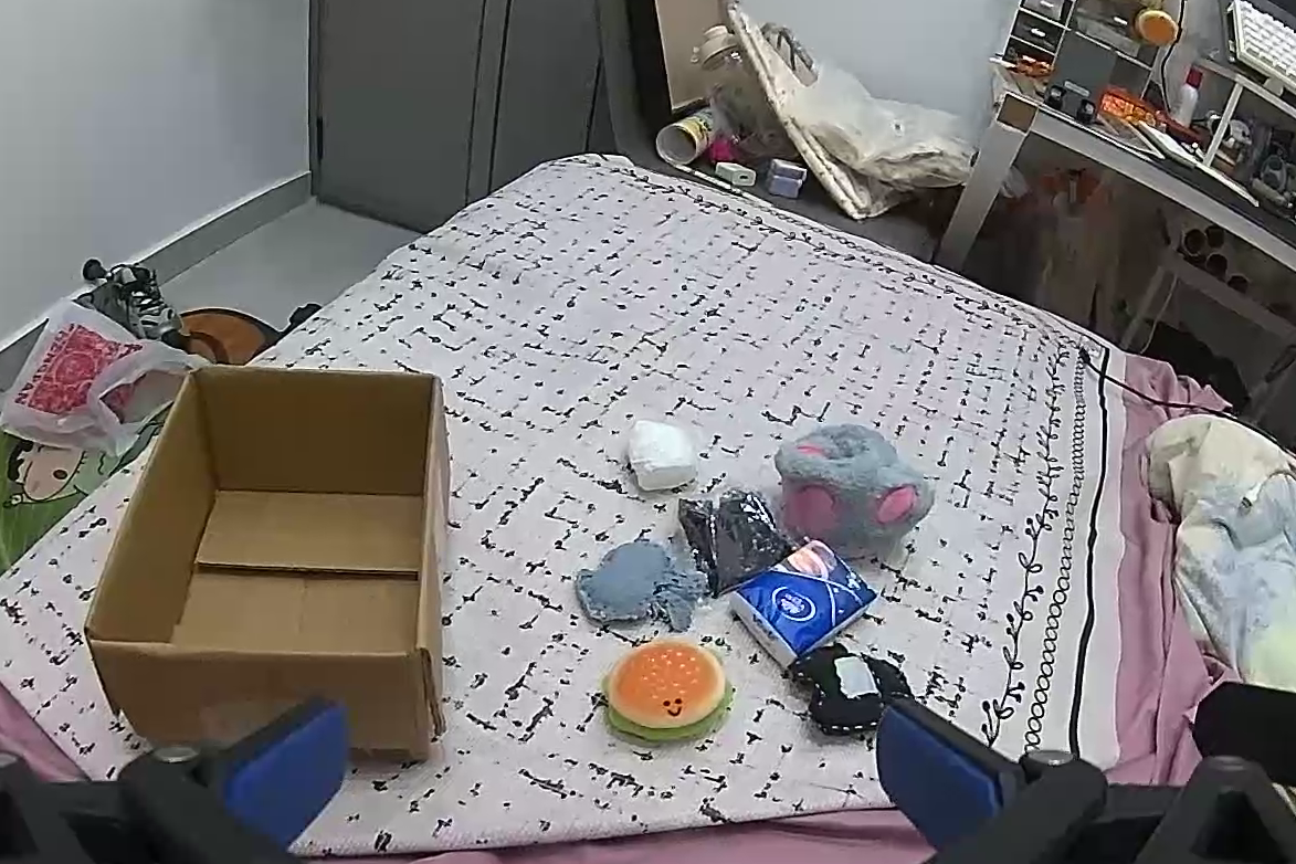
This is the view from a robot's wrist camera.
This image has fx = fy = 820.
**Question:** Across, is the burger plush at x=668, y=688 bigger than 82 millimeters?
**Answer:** No.

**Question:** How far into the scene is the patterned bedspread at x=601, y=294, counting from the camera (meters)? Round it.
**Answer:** 0.69 meters.

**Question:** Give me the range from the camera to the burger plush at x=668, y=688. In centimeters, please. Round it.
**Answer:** 39 centimeters.

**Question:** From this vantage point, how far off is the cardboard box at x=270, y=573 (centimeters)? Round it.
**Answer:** 44 centimeters.

